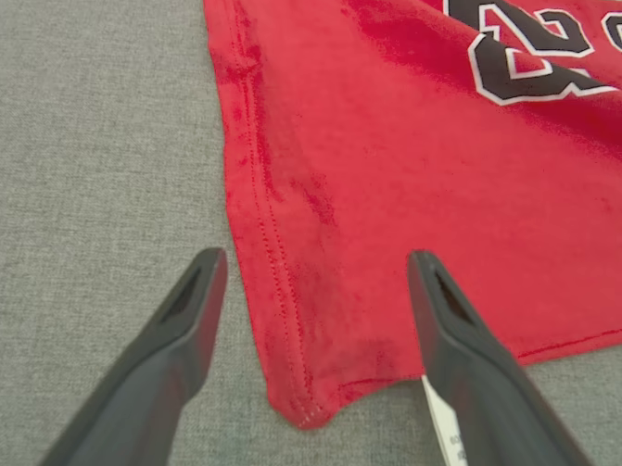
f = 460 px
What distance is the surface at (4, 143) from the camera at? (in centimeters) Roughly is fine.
about 19 cm

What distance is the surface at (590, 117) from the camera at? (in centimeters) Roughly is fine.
about 22 cm

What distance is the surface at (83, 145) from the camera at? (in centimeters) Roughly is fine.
about 19 cm

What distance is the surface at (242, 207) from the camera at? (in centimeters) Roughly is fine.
about 18 cm

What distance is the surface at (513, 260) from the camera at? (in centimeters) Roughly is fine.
about 19 cm

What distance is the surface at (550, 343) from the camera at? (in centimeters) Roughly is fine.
about 18 cm

